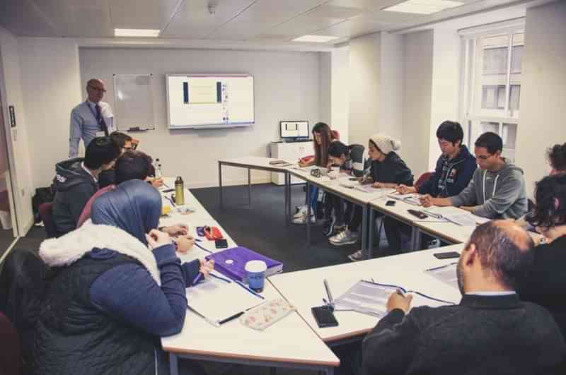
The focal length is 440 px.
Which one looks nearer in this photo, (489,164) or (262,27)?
(489,164)

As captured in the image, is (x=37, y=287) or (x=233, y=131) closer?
(x=37, y=287)

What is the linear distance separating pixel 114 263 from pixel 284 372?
5.02 feet

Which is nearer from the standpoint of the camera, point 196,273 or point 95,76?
point 196,273

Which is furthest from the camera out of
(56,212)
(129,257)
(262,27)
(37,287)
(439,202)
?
(262,27)

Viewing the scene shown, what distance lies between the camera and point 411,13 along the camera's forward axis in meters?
4.75

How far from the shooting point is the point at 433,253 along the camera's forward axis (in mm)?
2488

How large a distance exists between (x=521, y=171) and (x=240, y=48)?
5185 millimetres

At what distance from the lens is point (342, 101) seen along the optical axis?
8.01 m

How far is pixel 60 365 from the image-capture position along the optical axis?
55.1 inches

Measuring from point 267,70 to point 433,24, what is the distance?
10.6ft

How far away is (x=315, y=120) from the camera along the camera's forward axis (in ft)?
27.3

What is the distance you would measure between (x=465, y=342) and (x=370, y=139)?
11.1 ft

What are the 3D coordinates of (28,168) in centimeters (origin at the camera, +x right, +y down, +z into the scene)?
(-330, -25, 578)

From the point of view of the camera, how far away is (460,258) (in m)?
1.28

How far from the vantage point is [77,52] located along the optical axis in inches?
240

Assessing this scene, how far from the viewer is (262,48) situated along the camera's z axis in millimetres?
7387

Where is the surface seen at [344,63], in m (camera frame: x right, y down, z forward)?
(1.10, -2.22, 7.93)

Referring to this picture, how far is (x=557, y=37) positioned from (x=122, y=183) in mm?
4198

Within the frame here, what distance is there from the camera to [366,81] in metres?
6.36

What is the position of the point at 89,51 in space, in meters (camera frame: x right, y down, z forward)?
(-2.91, -2.04, 6.70)

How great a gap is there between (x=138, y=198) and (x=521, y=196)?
8.80ft

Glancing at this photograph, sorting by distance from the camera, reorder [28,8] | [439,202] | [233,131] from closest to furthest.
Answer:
[439,202]
[28,8]
[233,131]
